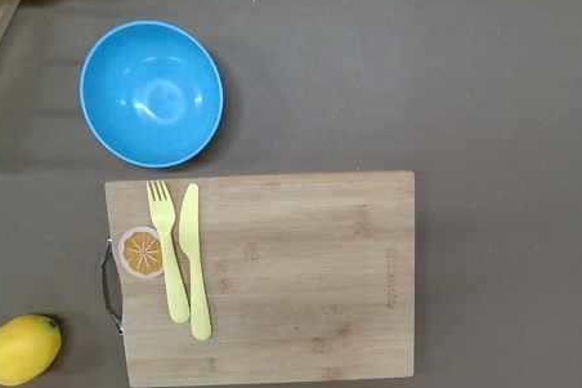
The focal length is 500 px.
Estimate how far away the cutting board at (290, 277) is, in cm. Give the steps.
True size ≈ 32.5 cm
Opposite edges: (122, 283), (414, 274)
Size in the image = √((414 - 122)² + (283 - 274)²) = 292 px
Distance from the camera = focal length · true size / size in the image = 500 · 32.5 / 292 = 55.7 cm
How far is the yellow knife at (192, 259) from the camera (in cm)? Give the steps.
True size ≈ 16.8 cm
Opposite edges: (186, 189), (200, 339)
Size in the image = √((200 - 186)² + (339 - 189)²) = 151 px
Distance from the camera = focal length · true size / size in the image = 500 · 16.8 / 151 = 55.6 cm
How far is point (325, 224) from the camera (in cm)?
54.6
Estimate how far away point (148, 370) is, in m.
0.570
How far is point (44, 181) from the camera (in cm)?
53.7
